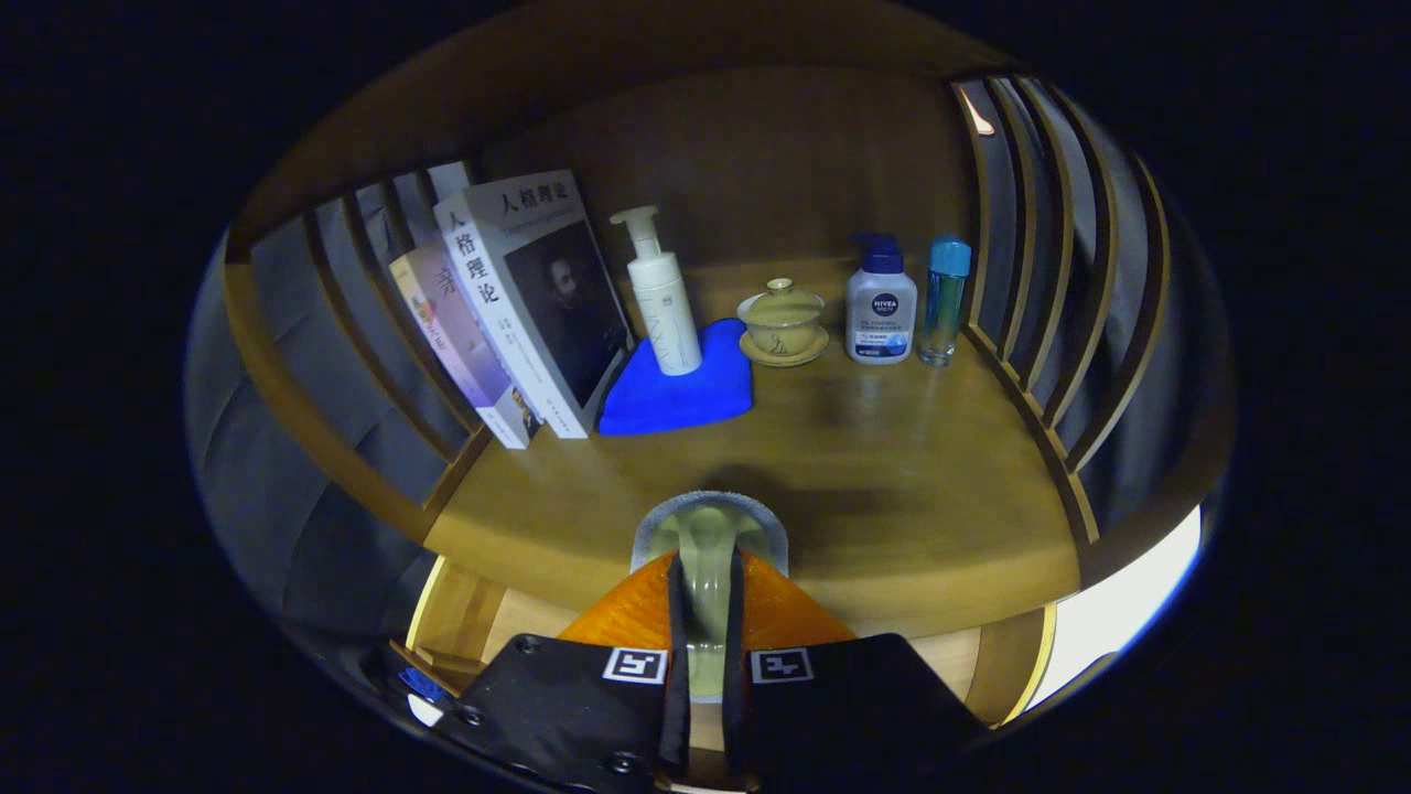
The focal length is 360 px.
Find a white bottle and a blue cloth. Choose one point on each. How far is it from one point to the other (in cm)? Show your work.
White bottle: pixel (879, 285), depth ≈ 25.7 cm
Blue cloth: pixel (654, 404), depth ≈ 30.3 cm
Gap across the image ≈ 21.7 cm
Depth gap = 30.3 - 25.7 = 4.6 cm
Distance = sqrt(gap across the image^2 + depth gap^2) = sqrt(21.7^2 + 4.6^2) = 22.2 cm
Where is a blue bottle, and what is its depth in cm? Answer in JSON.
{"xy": [948, 271], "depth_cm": 22.7}
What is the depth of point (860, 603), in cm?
16.1
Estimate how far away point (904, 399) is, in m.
0.28
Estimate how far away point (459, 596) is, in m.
0.24
